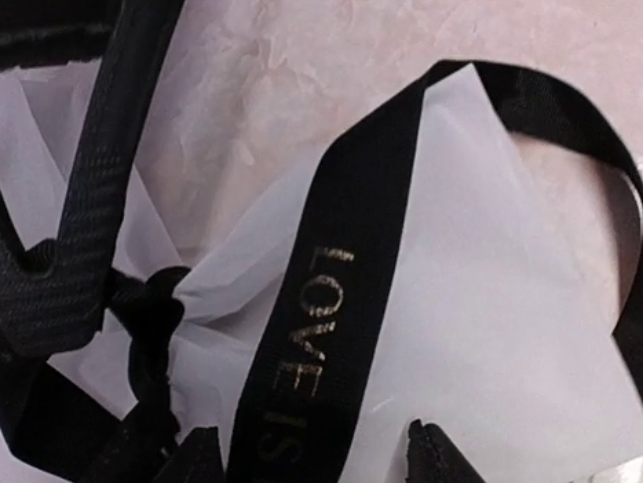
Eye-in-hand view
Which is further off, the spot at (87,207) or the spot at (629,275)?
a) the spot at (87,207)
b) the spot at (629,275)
b

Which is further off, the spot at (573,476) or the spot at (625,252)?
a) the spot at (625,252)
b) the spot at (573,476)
a

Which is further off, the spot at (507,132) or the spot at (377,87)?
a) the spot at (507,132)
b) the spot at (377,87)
b

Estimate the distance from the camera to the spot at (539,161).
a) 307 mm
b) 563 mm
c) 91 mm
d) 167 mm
d

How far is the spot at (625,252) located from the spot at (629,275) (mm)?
8 mm.

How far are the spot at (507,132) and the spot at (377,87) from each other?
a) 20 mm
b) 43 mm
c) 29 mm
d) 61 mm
d

